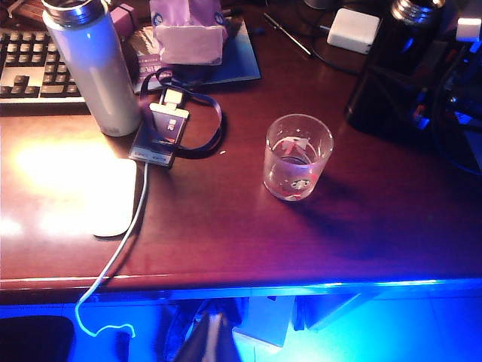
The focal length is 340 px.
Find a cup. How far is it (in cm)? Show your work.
Pixel: (297, 157)
Opposite edges: (294, 200), (302, 114)
Size in the image = sqrt((302 - 294)^2 + (200 - 114)^2) = 86 px
Physical size ≈ 11.4 cm
Distance from the camera = focal length * physical size / size in the image = 340 * 11.4 / 86 = 45.1 cm
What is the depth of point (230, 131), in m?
0.518
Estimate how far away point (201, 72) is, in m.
0.560
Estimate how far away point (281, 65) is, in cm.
59.3
